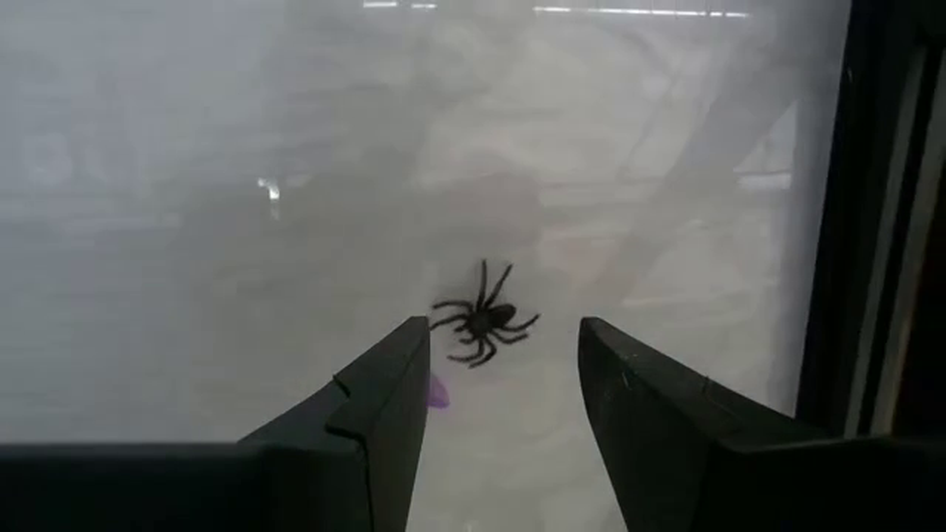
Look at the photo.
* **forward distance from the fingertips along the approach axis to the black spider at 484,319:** 0.039 m
